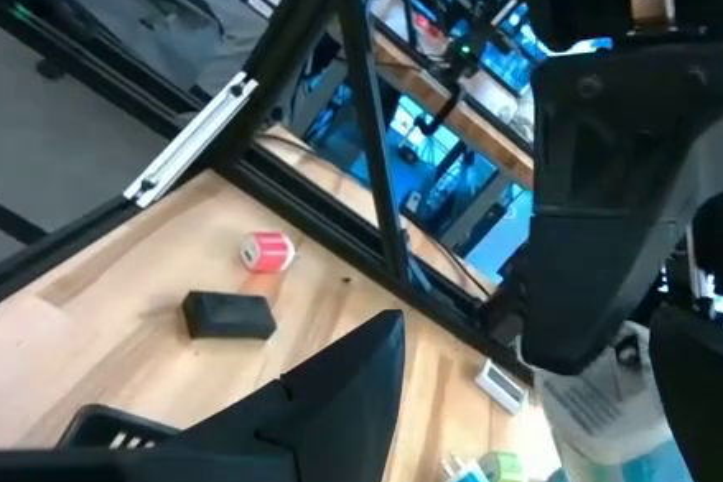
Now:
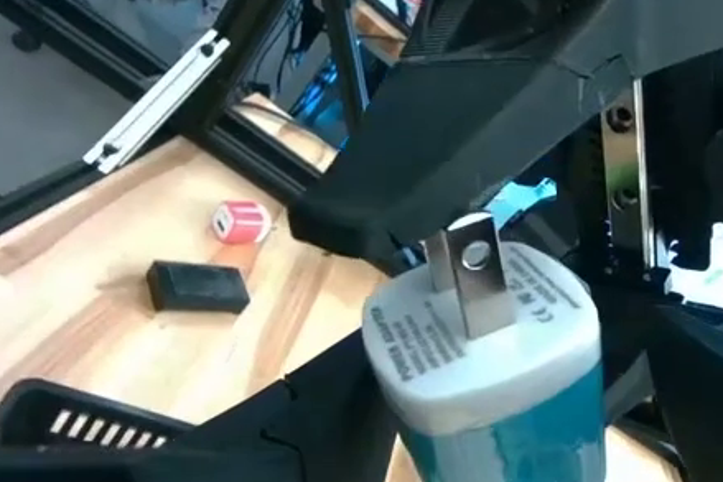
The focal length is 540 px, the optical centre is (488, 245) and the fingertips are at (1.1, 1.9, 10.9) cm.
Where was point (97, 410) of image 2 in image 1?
[147, 432]
